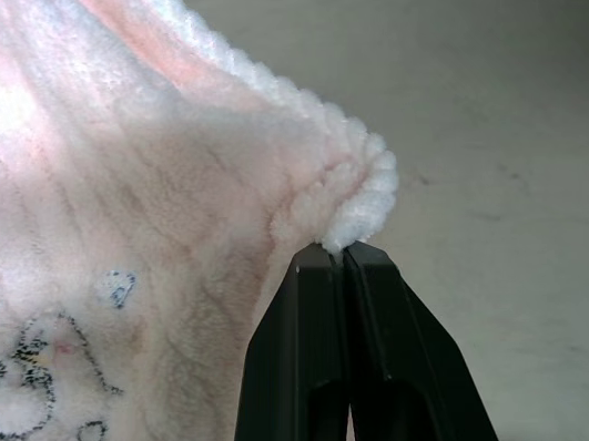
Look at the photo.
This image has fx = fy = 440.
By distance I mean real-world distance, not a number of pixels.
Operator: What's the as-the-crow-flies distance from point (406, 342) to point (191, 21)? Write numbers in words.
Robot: Eleven centimetres
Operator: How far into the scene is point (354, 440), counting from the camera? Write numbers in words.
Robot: Seven centimetres
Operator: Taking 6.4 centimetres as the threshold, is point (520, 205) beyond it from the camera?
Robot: Yes
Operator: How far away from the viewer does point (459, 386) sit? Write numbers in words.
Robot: Six centimetres
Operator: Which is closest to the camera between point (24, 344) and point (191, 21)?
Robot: Point (24, 344)
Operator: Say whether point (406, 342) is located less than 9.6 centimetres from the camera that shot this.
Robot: Yes
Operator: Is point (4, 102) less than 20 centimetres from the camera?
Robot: Yes
